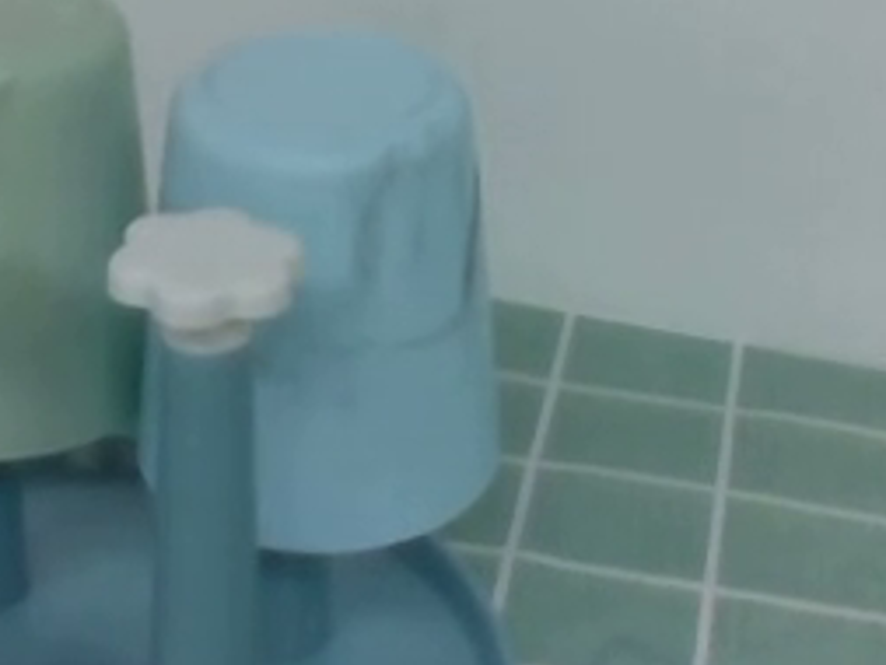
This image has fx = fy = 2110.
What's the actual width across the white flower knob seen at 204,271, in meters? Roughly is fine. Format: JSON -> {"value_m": 0.03}
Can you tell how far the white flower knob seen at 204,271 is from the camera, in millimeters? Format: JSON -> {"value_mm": 299}
